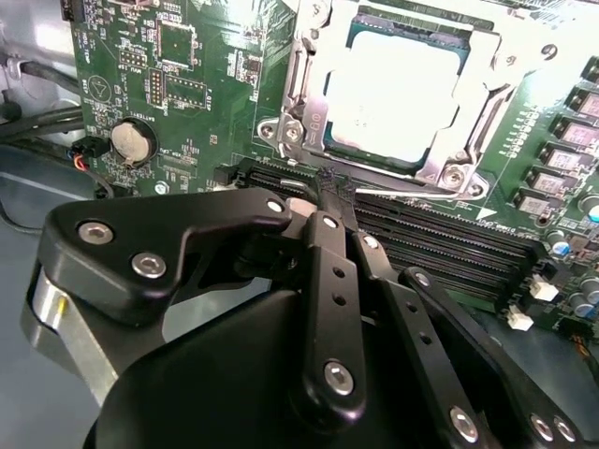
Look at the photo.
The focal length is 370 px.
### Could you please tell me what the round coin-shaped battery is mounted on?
The green circuit board

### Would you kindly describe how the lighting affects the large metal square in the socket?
Bright light glares off it, leaving its surface washed out to white.

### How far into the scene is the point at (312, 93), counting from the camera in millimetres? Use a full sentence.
The picture puts the point at (312, 93) at a depth of 147 millimetres.

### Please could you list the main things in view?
Black robotic gripper, green motherboard, processor in its socket, memory slots, coin battery, cables

